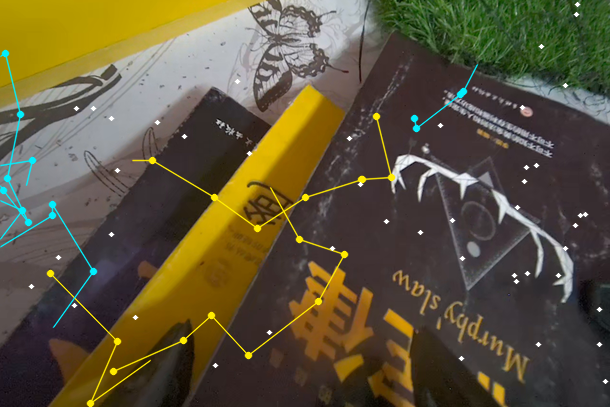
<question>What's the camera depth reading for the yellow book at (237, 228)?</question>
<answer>Approximately 117 mm.</answer>
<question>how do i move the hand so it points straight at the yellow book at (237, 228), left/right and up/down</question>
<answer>21 mm to the left and 15 mm up, then it's aligned.</answer>
